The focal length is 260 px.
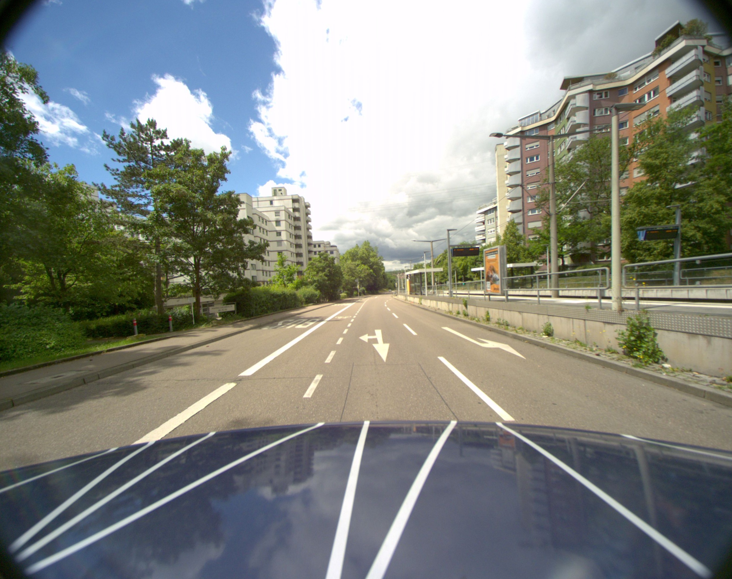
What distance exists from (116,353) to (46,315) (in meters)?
3.49

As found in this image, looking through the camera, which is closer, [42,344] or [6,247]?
[42,344]

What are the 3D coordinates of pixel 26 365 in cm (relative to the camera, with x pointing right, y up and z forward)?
(-833, -179, 629)

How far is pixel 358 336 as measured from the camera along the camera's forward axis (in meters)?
9.77

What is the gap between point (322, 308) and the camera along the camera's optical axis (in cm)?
2664

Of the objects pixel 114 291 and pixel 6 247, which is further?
pixel 114 291

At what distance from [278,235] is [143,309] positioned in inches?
1865

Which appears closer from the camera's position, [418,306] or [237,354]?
[237,354]

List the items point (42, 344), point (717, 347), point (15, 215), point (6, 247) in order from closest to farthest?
point (717, 347) → point (42, 344) → point (6, 247) → point (15, 215)

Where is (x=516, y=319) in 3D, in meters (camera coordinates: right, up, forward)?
(4.94, -0.90, 8.49)

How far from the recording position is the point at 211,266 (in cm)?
1515

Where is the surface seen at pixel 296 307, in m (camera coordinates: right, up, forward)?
(-7.21, -1.53, 26.25)

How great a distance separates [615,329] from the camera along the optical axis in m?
5.06

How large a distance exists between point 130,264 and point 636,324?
37267mm

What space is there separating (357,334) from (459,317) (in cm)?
652

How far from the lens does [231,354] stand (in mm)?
7496

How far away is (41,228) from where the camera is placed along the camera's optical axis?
1092 cm

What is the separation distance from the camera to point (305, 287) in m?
36.7

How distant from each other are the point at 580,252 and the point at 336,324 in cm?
4802

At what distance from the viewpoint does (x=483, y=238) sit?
79.8 meters

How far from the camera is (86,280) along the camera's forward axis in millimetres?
19969

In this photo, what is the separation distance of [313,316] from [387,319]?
6.41 metres

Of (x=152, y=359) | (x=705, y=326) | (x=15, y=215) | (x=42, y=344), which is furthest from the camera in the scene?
(x=15, y=215)
